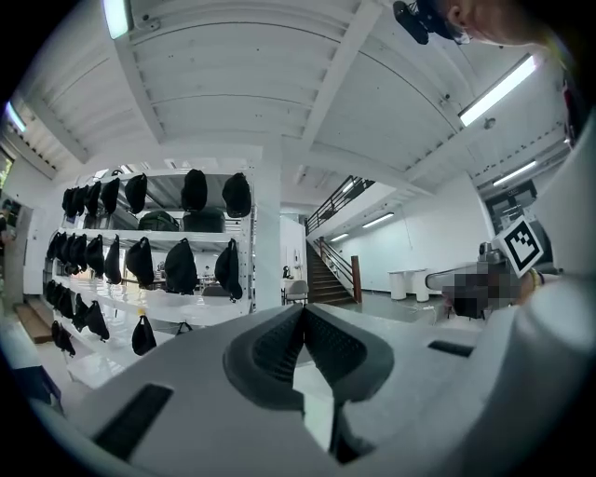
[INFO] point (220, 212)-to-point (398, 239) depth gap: 8 feet
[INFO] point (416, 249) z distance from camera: 10 feet
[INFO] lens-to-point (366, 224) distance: 14 feet
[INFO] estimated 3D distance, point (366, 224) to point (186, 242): 15 feet
